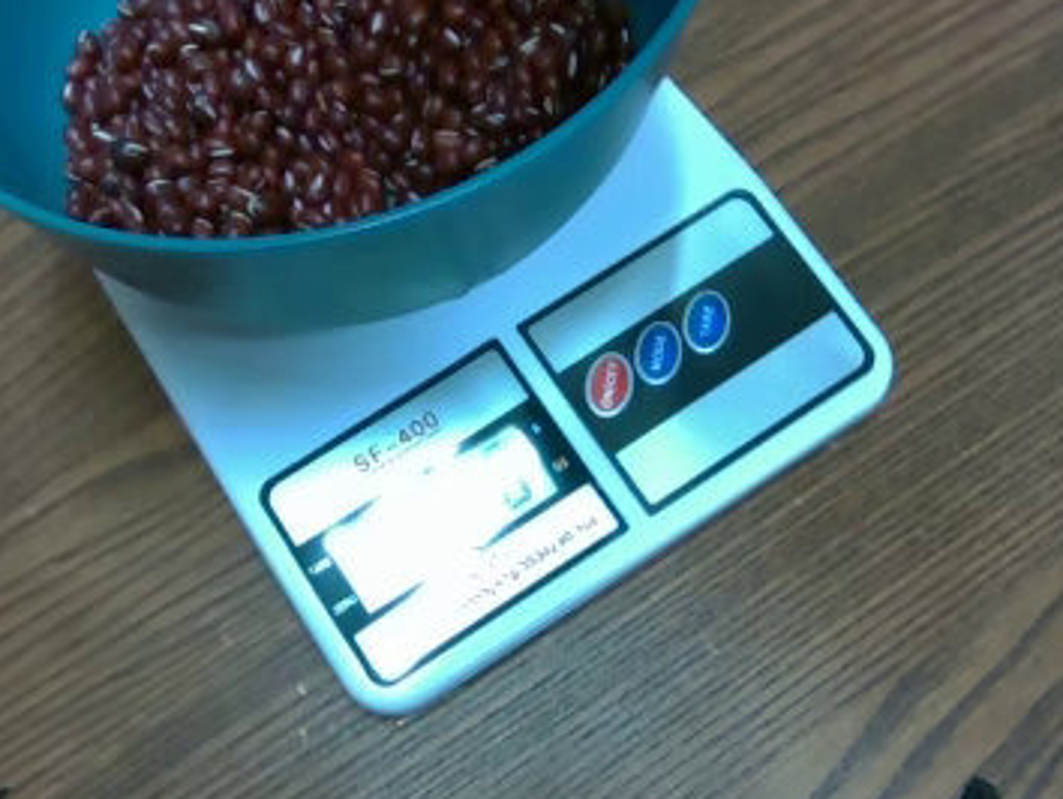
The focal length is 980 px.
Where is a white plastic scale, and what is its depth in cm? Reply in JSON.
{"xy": [514, 434], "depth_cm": 23.1}
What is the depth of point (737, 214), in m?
0.240
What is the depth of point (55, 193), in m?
0.214
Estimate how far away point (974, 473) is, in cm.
23.7
